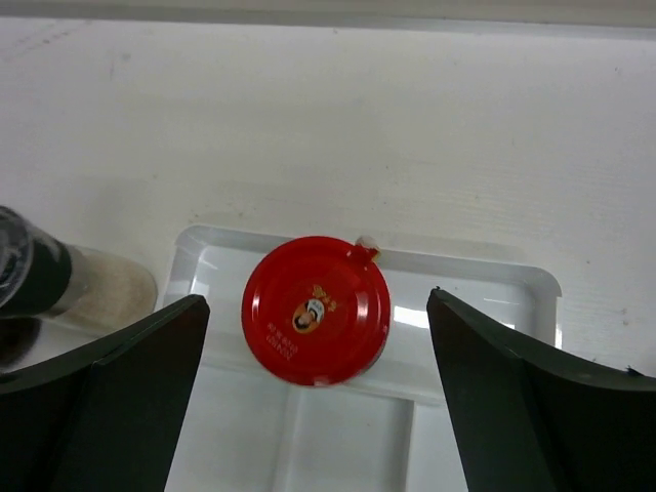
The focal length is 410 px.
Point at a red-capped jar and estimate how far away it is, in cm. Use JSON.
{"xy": [315, 304], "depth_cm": 17.2}
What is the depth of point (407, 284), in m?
0.307
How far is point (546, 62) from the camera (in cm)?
34.8
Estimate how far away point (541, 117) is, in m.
0.333
